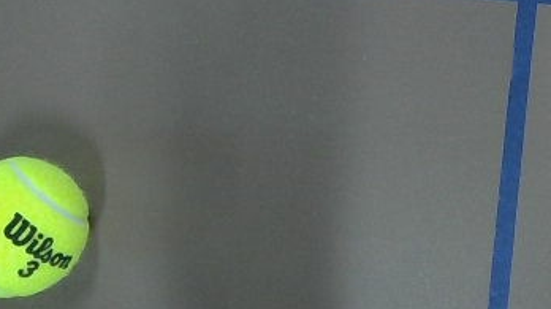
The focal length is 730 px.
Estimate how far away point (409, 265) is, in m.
0.387
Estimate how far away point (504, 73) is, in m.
0.389
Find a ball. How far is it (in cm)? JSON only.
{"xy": [13, 222], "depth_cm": 33.7}
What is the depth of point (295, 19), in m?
0.397
